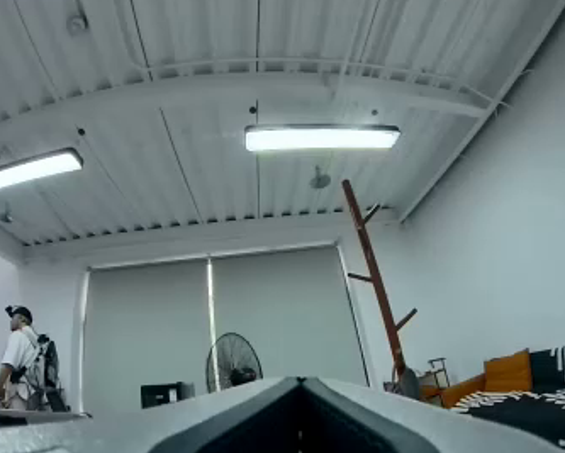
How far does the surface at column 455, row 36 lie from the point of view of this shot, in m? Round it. 1.4
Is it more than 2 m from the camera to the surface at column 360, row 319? Yes.
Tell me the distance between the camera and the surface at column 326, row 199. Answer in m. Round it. 3.1
